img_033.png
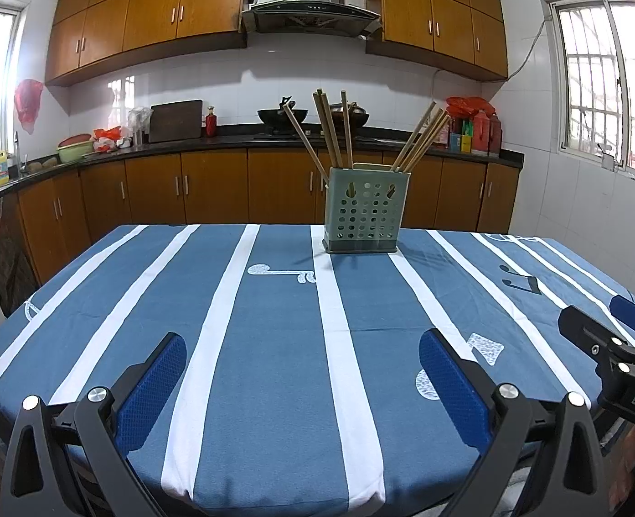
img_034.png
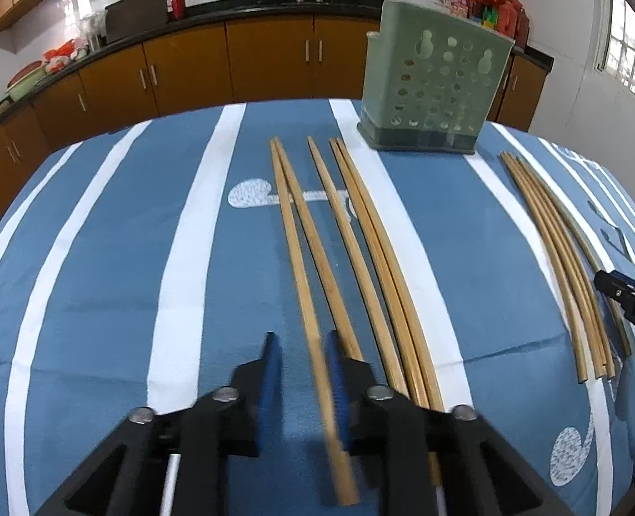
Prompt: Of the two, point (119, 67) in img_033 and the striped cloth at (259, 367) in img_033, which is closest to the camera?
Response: striped cloth at (259, 367) in img_033

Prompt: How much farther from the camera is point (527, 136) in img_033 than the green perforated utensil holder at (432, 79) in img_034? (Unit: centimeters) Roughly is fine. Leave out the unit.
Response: 133

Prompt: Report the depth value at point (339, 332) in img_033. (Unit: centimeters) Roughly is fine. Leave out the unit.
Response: 30

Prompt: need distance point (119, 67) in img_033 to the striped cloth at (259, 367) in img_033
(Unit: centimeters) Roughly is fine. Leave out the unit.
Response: 244

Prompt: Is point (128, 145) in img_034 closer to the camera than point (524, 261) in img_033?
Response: yes

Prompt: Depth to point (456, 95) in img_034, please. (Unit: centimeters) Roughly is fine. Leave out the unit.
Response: 21

